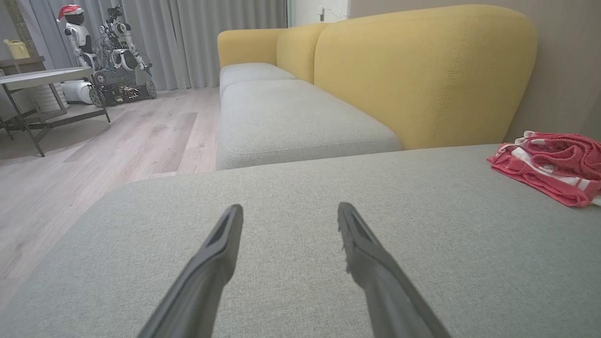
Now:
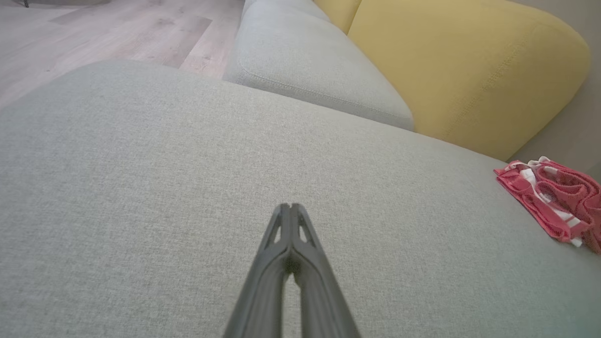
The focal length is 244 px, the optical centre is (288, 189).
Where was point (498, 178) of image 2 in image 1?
[493, 167]
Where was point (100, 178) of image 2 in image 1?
[126, 304]
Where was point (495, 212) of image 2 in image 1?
[500, 204]
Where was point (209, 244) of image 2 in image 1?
[228, 336]
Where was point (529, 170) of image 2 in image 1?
[518, 149]
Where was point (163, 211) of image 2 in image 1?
hidden
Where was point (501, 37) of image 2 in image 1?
[441, 41]
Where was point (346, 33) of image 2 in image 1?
[312, 82]
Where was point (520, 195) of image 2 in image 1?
[520, 175]
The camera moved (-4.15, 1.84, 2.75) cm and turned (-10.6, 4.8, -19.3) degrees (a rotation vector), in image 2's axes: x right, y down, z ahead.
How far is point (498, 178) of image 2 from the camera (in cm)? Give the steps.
In image 1: (493, 167)
Lens distortion: too large to triangulate
Depth ≈ 44.6 cm
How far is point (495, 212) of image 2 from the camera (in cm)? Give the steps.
In image 1: (500, 204)
Lens distortion: too large to triangulate
Depth ≈ 35.6 cm
